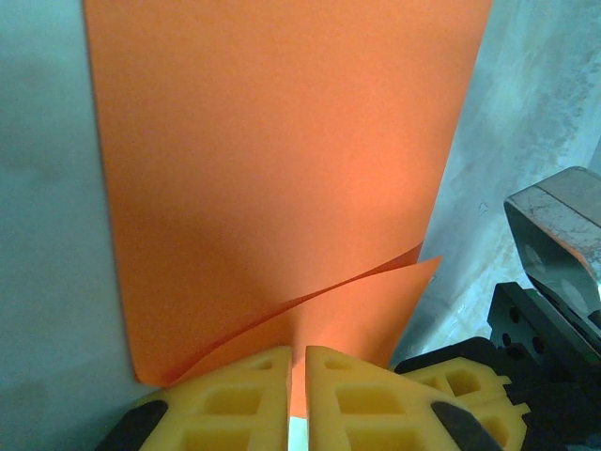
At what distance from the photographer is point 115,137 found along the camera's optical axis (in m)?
0.047

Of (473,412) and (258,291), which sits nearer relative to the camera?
(258,291)

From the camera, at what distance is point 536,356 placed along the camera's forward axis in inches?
5.43

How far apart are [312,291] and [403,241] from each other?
0.043m

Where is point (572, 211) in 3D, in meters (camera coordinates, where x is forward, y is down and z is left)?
(0.098, -0.005, -0.075)

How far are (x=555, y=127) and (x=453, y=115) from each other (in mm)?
186

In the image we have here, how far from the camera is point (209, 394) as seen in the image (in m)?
0.068

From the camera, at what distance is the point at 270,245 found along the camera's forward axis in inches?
3.01

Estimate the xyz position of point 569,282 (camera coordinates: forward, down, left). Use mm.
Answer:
(103, 15, -77)

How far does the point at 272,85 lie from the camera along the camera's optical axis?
0.063 meters

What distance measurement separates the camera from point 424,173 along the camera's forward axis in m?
0.114

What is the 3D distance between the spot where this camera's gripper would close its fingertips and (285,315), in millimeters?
15

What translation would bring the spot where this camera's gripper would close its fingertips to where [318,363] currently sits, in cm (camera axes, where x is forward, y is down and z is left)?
(-1.4, -0.5, -0.4)

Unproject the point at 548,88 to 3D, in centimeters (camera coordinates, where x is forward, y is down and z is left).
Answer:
(19.9, -7.6, -13.9)

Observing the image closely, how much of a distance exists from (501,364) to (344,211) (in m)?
0.093

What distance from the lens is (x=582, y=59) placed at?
0.773ft

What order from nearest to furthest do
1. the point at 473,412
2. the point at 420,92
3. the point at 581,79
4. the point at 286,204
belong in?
1. the point at 286,204
2. the point at 420,92
3. the point at 473,412
4. the point at 581,79

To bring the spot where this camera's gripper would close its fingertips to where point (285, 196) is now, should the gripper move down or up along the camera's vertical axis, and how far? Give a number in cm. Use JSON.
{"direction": "up", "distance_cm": 4.1}

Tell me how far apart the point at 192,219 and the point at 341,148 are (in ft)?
0.125

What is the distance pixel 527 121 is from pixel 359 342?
0.152 m

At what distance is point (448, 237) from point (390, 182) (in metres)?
0.072

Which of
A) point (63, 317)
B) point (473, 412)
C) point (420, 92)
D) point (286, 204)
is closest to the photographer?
point (63, 317)

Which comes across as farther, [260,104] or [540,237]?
[540,237]

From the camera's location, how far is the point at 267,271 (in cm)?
7.8

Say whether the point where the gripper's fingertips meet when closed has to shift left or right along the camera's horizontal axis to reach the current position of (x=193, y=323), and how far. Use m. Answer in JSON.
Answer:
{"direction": "left", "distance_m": 0.020}

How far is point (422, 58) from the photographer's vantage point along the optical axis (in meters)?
0.092

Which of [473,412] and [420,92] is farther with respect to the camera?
[473,412]
